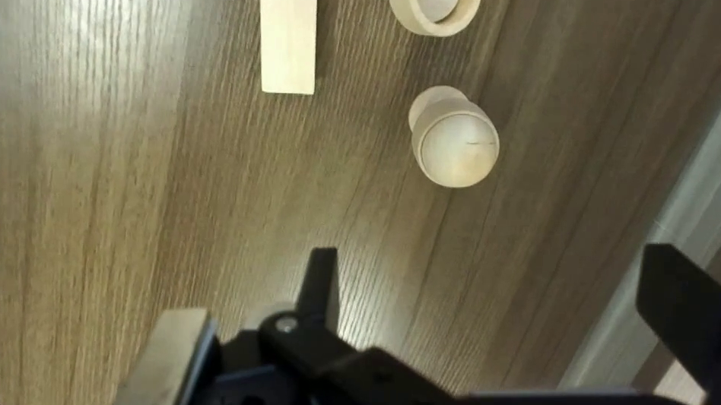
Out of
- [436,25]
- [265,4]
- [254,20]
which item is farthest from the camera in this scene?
[254,20]

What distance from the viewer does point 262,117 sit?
1.162ft

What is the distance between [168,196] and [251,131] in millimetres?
73

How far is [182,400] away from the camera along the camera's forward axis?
0.300 ft

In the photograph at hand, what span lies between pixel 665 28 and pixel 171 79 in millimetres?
305

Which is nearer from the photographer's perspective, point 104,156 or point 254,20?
point 254,20

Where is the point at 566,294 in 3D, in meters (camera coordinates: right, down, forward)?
(0.163, 0.073, 0.433)

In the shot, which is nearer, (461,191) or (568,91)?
(568,91)

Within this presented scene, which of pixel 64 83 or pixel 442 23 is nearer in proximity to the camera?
pixel 442 23

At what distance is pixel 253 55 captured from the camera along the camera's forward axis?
336mm

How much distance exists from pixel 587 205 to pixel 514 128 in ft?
0.283

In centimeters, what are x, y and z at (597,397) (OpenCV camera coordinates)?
(3.8, 3.2, 8.8)

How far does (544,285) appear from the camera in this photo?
1.404 feet

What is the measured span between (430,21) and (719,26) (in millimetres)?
222

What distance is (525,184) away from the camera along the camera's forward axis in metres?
0.385

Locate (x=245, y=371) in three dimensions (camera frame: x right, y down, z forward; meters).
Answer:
(-0.021, 0.032, 0.106)

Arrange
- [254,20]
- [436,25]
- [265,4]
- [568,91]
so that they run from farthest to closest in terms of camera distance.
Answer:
[568,91] → [254,20] → [265,4] → [436,25]

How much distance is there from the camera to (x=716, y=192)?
37.2 centimetres

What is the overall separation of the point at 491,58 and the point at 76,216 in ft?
0.945

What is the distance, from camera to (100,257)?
396mm

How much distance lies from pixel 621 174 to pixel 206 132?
284 millimetres

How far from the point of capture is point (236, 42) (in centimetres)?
33.2

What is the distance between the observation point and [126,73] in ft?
1.111
